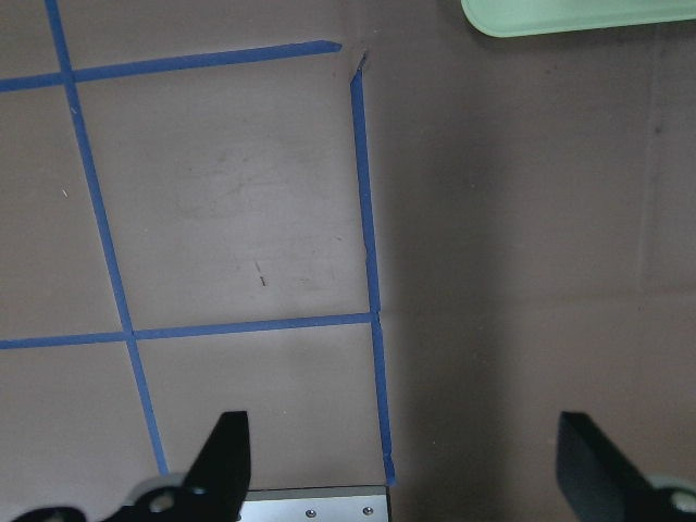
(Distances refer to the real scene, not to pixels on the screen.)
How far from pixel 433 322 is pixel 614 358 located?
174 mm

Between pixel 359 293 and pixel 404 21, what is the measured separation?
0.761 ft

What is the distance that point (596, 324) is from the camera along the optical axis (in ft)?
1.525

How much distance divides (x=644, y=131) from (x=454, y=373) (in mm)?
268

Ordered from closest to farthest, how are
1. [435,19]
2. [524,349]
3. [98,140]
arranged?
[435,19], [98,140], [524,349]

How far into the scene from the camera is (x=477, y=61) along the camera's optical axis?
40.6cm

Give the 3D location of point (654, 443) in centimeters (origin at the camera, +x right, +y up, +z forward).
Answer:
(30.0, -17.9, 49.8)

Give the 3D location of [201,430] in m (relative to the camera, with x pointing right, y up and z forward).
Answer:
(-0.153, -0.171, 0.517)

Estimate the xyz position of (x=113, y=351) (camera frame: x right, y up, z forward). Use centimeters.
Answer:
(-23.3, -8.7, 49.5)

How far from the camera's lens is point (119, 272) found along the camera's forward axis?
0.470m

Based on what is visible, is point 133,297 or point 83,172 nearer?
point 83,172

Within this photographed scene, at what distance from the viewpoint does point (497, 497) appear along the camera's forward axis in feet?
1.722

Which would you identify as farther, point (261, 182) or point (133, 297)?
point (133, 297)

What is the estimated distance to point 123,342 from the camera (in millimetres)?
491

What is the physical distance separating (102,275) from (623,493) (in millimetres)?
467

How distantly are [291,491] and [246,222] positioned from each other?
291mm

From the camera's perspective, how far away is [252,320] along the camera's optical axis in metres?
0.478

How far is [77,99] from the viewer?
1.399ft

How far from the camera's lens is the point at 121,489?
544 mm

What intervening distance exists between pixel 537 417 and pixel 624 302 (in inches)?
5.41

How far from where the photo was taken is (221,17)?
403mm

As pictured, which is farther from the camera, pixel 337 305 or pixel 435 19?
pixel 337 305

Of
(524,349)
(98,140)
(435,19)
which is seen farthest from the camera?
(524,349)
